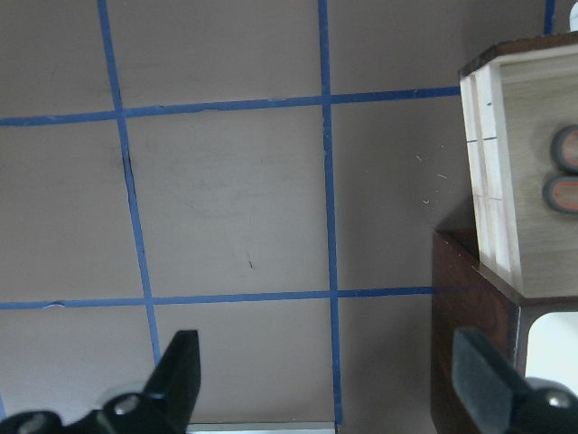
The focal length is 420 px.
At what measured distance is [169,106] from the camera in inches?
19.14

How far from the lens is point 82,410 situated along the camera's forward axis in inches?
22.64

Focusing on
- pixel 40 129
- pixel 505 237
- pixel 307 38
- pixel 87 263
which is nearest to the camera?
pixel 505 237

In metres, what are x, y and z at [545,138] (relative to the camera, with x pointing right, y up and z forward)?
(0.222, 0.068, 0.368)

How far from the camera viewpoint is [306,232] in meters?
0.51

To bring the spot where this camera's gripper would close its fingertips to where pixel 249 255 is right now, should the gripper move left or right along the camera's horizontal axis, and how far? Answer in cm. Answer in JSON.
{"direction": "left", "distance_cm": 6.6}

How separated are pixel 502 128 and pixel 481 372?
0.818 feet

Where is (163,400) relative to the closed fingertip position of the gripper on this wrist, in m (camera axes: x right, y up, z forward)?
(-0.046, 0.009, -0.050)

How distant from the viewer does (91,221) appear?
20.44 inches

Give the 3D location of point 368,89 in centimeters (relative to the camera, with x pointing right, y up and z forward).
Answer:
(8.5, 14.2, 47.2)

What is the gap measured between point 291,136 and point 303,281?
179 millimetres

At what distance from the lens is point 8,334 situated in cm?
55.7

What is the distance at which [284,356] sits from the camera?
54.6 cm

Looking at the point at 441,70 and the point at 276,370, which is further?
the point at 276,370

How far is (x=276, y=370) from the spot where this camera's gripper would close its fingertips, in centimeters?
41.8

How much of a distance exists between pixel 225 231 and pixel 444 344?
289 millimetres

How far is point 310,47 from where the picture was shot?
0.47m

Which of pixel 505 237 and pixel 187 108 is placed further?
pixel 187 108

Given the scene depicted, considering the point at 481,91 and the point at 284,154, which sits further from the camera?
the point at 284,154

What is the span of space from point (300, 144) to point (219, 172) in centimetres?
10.3

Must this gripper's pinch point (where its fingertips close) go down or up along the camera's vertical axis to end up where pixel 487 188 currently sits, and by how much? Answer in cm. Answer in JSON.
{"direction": "up", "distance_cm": 8.1}

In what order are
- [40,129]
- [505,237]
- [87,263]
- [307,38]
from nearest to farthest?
1. [505,237]
2. [307,38]
3. [40,129]
4. [87,263]

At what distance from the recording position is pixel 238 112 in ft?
1.59

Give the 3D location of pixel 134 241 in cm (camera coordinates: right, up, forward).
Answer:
(-19.8, -3.3, 52.2)

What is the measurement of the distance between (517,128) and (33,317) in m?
0.61

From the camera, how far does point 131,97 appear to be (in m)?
0.49

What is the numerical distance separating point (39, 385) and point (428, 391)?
52.6cm
